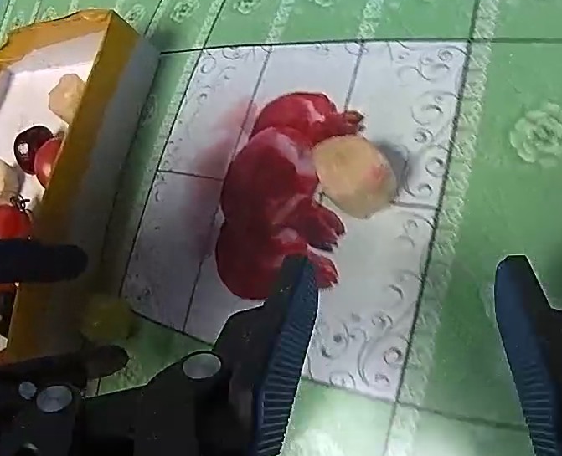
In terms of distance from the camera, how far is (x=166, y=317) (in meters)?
0.221

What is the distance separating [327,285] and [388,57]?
9.3 cm

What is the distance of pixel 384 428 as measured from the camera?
161 millimetres

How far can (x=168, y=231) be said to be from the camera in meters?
0.233

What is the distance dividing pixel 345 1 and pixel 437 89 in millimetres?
68

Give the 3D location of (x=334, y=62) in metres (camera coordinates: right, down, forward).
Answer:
(0.022, -0.069, 0.208)

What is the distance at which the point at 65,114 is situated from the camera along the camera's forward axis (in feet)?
0.927

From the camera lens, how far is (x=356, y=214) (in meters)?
0.181

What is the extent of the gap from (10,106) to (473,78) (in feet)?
1.102

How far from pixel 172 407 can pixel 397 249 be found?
0.115m

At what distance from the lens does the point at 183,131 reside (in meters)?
0.246

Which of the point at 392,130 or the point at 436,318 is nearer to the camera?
the point at 436,318

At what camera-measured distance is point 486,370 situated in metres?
0.148

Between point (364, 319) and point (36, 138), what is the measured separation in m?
0.226

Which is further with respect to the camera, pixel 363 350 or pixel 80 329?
pixel 80 329

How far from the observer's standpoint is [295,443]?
0.576ft

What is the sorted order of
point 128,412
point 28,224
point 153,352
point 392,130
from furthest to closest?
1. point 28,224
2. point 153,352
3. point 392,130
4. point 128,412

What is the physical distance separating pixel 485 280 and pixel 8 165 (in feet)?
0.977

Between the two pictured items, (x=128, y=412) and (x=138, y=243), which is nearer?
(x=128, y=412)

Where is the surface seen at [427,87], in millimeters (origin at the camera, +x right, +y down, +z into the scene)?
(54, -52, 182)

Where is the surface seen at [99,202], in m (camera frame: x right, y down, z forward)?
(-0.092, -0.009, 0.250)

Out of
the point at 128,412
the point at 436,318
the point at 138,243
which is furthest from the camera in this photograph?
the point at 138,243

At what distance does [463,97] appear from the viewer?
0.569 feet
